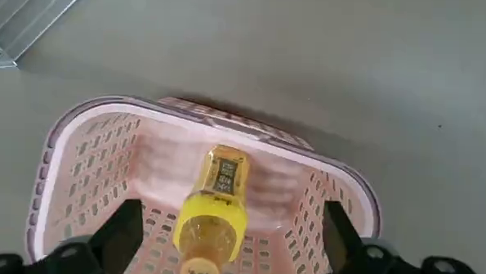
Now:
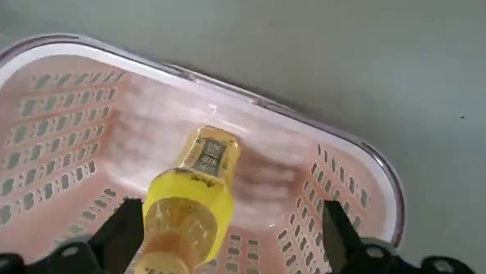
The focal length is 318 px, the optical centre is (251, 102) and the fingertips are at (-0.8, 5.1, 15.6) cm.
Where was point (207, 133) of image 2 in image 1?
[220, 153]
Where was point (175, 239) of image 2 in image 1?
[206, 247]
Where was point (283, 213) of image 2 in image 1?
[288, 215]
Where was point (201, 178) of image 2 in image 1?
[221, 198]
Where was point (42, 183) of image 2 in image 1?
[90, 204]
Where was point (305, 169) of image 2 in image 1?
[304, 179]
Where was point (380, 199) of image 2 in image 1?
[360, 209]
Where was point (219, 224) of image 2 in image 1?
[237, 232]
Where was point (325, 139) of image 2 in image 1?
[315, 166]
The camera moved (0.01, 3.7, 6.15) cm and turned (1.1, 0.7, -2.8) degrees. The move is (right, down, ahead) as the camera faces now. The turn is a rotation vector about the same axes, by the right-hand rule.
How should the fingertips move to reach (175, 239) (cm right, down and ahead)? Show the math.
Match in image 1: (206, 247)
Lens distortion: small
Without the rotation = (206, 247) rotated by (-1.1, -0.7, 2.8) degrees = (194, 252)
Parallax in x = 194 - 175 = 19 px
Pixels from centre = 194 - 251 = -57 px
Depth = (focal length · move right - pixels from centre · move ahead) / parallax = (318 · 0.01 - (-57) · 6.15) / 19 = (3.18 - (-350.55)) / 19 = 353.73 / 19 = 18.6 cm
Right of the camera = (x - centre x) · depth / focal length = (175 - 251) · 18.6 / 318 = -4.4 cm
Down from the camera = (y - centre y) · depth / focal length = (239 - 102) · 18.6 / 318 = 8.0 cm
Offset = (right, down, depth) - fingertips = (-4.4, 8.0, 18.6) - (-0.8, 5.1, 15.6) = (-3.6, 2.9, 3.0) cm
If I closed now, would that point be between the fingertips? no
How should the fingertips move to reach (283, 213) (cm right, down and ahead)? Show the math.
Match in image 1: (288, 215)
Lens distortion: small, but there's too little parallax to triangulate reliably
Depth ≈ 38.7 cm
Right of the camera = (x - centre x) · depth / focal length = (283 - 251) · 38.7 / 318 = 3.9 cm
Down from the camera = (y - centre y) · depth / focal length = (213 - 102) · 38.7 / 318 = 13.5 cm
Offset = (right, down, depth) - fingertips = (3.9, 13.5, 38.7) - (-0.8, 5.1, 15.6) = (4.7, 8.4, 23.1) cm
If I closed now, would that point be between the fingertips? no
